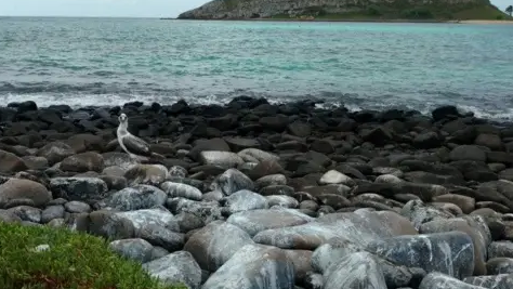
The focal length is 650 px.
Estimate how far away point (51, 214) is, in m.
7.230
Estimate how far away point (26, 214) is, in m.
7.133
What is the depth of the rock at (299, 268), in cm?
589.5
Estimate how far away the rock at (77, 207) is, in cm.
747.7
